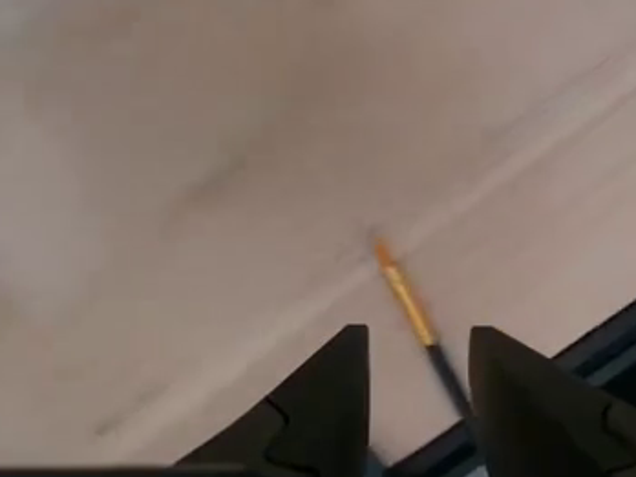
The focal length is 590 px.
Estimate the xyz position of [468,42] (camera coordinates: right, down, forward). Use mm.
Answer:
(35, -45, 134)

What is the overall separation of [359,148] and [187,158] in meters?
0.040

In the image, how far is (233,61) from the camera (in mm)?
131

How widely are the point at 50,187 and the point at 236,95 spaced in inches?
1.84

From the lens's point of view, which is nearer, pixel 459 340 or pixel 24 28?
pixel 24 28

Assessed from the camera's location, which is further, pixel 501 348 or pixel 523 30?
pixel 523 30

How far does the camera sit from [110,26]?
12.6cm

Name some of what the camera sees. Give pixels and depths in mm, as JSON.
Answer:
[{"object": "thin paintbrush", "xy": [406, 300], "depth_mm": 157}]

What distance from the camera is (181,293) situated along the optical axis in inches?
5.96

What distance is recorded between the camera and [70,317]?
0.151 meters

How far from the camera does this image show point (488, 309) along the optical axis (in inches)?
6.42

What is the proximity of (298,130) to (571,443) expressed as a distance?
0.312ft

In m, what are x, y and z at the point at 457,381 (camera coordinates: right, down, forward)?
(0.042, 0.042, 0.172)

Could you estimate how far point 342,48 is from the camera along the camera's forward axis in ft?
0.432

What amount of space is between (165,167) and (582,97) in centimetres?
10.1

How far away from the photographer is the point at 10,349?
0.501 ft

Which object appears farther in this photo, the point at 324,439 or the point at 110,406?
the point at 110,406

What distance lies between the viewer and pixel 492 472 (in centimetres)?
9.0
